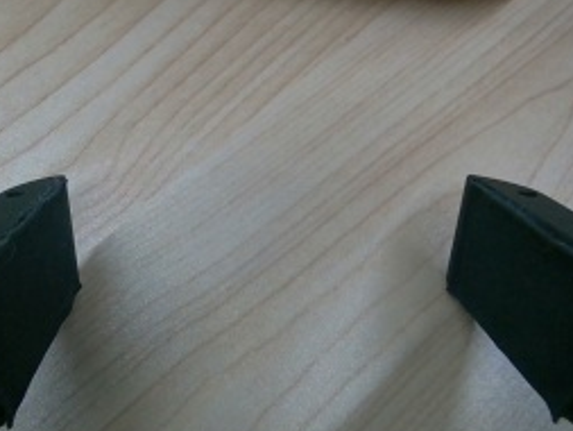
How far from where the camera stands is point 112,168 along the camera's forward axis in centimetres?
11.4

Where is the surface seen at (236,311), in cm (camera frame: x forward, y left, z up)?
(10.3, 1.1, -2.0)

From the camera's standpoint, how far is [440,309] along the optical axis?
0.107 metres

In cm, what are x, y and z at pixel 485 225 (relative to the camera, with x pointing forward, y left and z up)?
(8.8, -3.4, -0.2)

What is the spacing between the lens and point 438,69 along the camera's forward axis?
13.4 cm

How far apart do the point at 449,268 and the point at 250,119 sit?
5.8 cm

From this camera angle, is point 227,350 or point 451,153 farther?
point 451,153

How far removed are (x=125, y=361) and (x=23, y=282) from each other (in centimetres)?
3.3

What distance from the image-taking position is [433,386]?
101 mm

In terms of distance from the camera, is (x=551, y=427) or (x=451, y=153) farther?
(x=451, y=153)

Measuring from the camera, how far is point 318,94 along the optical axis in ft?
0.418

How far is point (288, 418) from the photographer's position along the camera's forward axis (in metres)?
0.095

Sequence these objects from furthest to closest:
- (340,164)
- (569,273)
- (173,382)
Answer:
(340,164), (173,382), (569,273)

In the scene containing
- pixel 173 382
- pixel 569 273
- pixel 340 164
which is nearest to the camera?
pixel 569 273

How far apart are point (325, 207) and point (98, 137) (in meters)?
0.057

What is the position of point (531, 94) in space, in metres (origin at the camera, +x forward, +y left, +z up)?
(0.133, -0.062, 0.031)

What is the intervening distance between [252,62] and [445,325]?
8.0cm

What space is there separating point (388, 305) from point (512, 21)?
0.296 ft

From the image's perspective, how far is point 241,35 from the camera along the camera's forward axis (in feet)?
0.438

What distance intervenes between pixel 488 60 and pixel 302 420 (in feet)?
0.339

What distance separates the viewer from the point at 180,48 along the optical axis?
130 millimetres

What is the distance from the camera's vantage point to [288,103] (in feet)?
0.412
